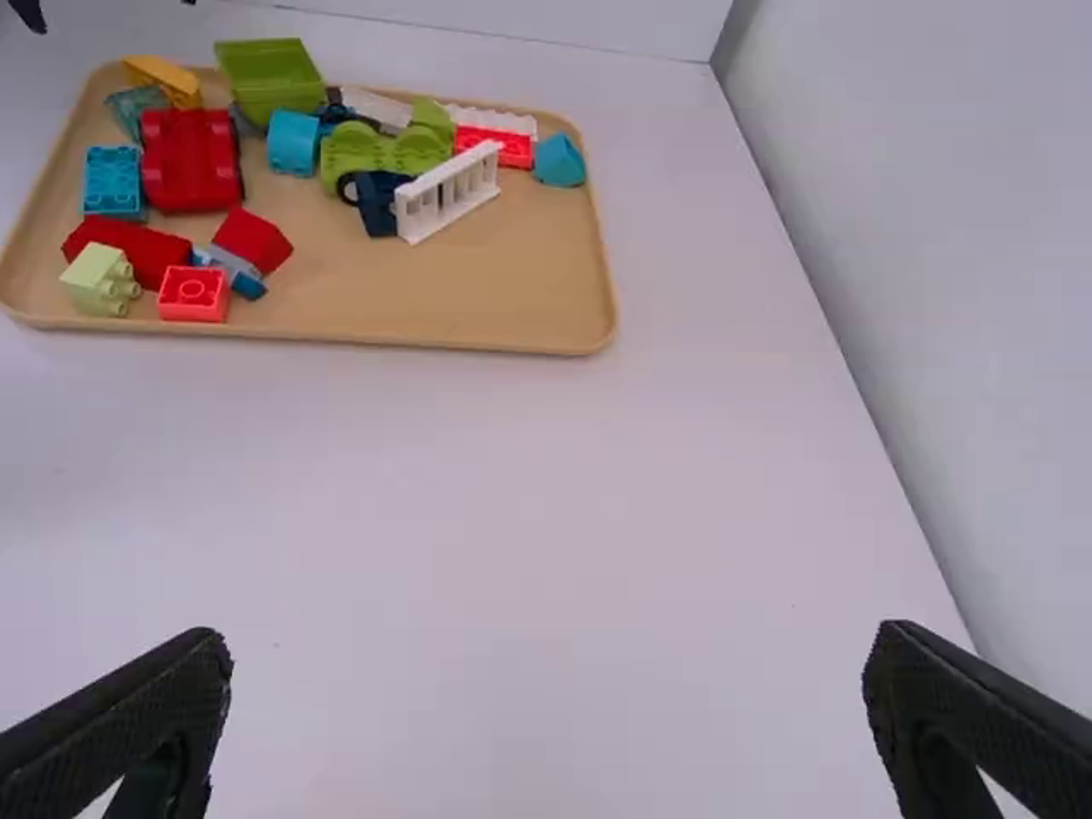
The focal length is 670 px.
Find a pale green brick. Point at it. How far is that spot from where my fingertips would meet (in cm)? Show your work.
Where the fingertips would meet: pixel (552, 662), depth ≈ 9.5 cm
Pale green brick: pixel (99, 284), depth ≈ 37.0 cm
Forward = object depth − fingertip depth = 37.0 − 9.5 = 27.5 cm
Right of the fingertips ≈ -25.1 cm
Down from the fingertips ≈ -10.9 cm
Total distance = √(forward² + right² + down²) = √(27.5² + (-25.1)² + (-10.9)²) = 38.8 cm
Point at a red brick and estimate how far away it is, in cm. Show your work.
Pixel: (193, 294)
Edge pixels: (159, 293), (229, 295)
Apparent size = √((229 − 159)² + (295 − 293)²) = 70 px
Actual size ≈ 3.9 cm
Depth = focal length × actual size ÷ apparent size = 670 × 3.9 ÷ 70 = 37.3 cm
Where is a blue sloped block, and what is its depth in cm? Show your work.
Pixel: (560, 162)
Edge pixels: (559, 132), (559, 186)
Apparent size = 186 − 132 = 54 px
Actual size ≈ 4.3 cm
Depth = focal length × actual size ÷ apparent size = 670 × 4.3 ÷ 54 = 53.4 cm
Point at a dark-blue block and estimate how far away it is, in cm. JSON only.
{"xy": [376, 205], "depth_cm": 45.0}
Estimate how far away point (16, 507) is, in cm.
32.5
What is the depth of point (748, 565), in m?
0.392
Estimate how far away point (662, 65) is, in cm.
70.0
